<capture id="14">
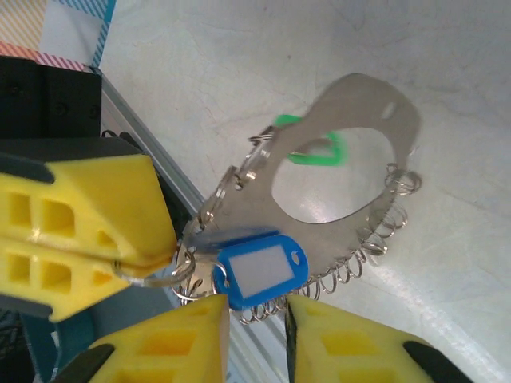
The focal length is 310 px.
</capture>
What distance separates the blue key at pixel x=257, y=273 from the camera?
10.4 cm

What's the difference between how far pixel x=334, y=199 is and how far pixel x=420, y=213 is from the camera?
4.2 cm

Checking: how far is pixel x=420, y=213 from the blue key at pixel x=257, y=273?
15.8 cm

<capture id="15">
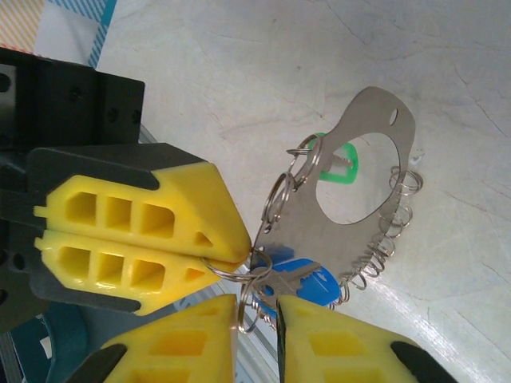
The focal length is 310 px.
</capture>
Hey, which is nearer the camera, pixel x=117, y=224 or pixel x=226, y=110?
pixel x=117, y=224

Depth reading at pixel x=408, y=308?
23.9 cm

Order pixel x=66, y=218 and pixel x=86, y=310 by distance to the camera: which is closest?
pixel x=66, y=218

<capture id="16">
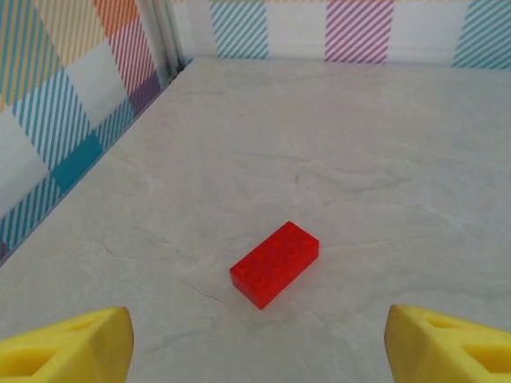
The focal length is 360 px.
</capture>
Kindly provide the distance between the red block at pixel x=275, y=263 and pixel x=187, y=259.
7.9 cm

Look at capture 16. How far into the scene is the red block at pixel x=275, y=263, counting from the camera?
25.1 cm

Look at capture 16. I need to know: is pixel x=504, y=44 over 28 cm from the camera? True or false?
true

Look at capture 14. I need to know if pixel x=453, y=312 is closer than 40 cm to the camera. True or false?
true

